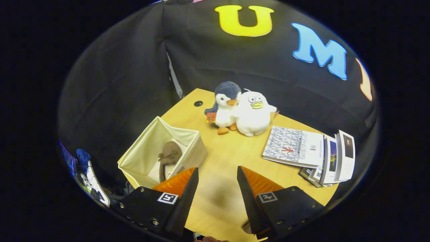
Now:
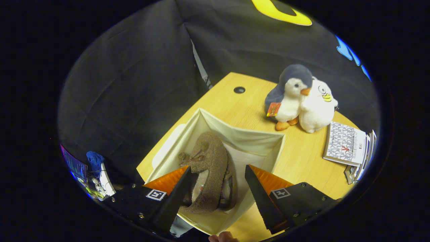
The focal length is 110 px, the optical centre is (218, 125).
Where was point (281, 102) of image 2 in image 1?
[216, 112]
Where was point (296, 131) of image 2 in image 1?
[237, 135]
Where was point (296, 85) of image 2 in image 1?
[221, 98]
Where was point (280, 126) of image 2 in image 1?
[220, 131]
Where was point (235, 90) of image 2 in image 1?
[195, 103]
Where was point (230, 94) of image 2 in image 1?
[190, 107]
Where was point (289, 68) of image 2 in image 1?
[219, 85]
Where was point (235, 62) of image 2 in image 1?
[201, 79]
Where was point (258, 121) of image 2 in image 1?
[206, 127]
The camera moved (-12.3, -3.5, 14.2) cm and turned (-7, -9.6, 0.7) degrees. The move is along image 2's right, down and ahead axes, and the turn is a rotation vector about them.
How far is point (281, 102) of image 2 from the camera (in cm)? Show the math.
In image 1: (216, 112)
Lens distortion: too large to triangulate
Depth ≈ 28.7 cm
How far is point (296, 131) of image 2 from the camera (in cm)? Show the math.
In image 1: (237, 135)
Lens distortion: too large to triangulate
Depth ≈ 33.1 cm
